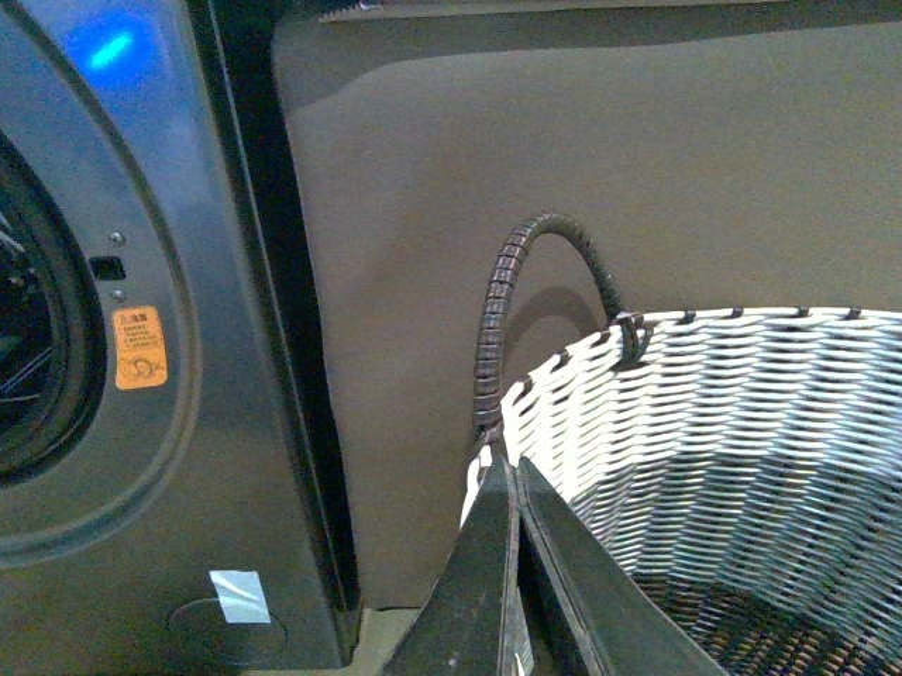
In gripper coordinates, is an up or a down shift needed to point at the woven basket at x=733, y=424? down
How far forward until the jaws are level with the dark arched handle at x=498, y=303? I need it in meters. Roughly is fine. roughly 0.13 m
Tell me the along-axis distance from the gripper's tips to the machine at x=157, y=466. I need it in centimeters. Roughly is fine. roughly 22 cm
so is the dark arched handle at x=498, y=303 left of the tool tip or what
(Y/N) N
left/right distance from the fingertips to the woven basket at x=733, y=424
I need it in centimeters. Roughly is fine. 18 cm to the right
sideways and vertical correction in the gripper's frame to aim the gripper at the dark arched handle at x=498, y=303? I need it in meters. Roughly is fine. 0.01 m to the right; 0.03 m down
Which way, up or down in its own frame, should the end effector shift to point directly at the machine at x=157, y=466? down
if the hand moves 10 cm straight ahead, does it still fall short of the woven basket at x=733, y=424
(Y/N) Y
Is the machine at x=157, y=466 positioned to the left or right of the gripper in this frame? left
